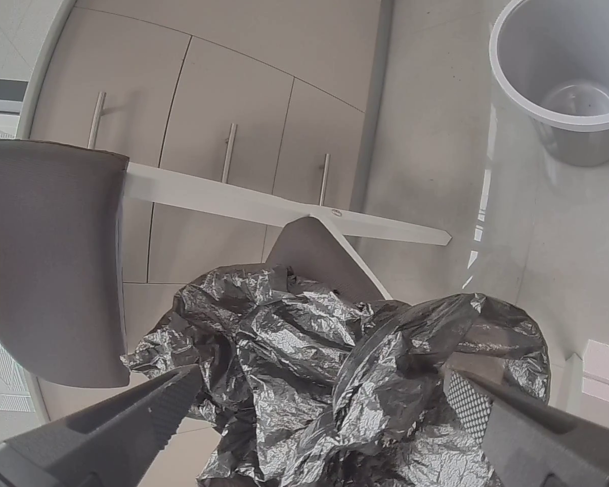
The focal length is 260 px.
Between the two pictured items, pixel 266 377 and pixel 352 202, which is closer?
pixel 266 377

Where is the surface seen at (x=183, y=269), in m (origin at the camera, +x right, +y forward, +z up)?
(-0.220, 0.455, -0.048)

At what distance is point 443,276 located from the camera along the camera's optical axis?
549 millimetres

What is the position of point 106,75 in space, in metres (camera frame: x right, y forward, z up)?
(-0.316, 0.312, 0.265)

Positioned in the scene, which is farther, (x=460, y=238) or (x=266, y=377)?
(x=460, y=238)

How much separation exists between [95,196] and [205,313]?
0.488ft

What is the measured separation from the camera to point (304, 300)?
0.608 ft

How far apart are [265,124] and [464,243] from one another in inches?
19.27

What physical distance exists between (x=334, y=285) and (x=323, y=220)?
0.103m

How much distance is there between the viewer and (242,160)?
0.481 meters

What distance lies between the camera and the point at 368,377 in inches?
4.31

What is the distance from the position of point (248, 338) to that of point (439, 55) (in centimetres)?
79.9

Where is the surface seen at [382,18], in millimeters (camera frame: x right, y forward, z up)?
(249, 672, 742)

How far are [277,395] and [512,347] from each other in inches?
6.19

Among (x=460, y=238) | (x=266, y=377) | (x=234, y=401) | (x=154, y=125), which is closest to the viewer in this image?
(x=266, y=377)

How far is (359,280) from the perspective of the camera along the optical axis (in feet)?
0.708

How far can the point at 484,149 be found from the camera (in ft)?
1.575

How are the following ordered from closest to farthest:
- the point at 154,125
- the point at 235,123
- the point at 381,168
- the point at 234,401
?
the point at 234,401 → the point at 154,125 → the point at 235,123 → the point at 381,168

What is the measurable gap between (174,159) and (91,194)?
0.253 m

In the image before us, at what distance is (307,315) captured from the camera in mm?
185

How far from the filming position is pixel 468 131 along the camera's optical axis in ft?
1.675

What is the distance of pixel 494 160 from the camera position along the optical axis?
1.515ft

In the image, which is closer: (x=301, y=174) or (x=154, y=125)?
(x=154, y=125)
